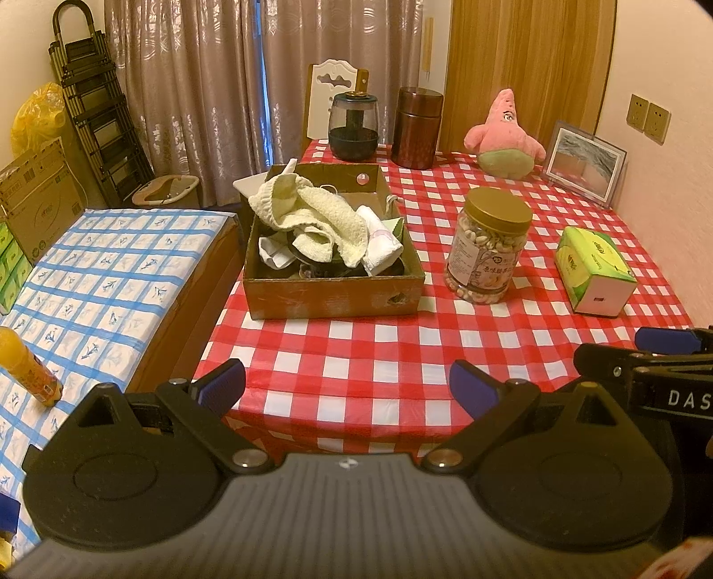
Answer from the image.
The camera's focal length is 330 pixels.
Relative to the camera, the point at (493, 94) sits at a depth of 74.1 cm.
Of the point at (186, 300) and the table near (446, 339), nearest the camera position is the table near (446, 339).
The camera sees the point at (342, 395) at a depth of 33.3 cm.
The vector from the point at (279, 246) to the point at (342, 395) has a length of 23.3 cm.
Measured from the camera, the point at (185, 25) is 125.0 cm away.
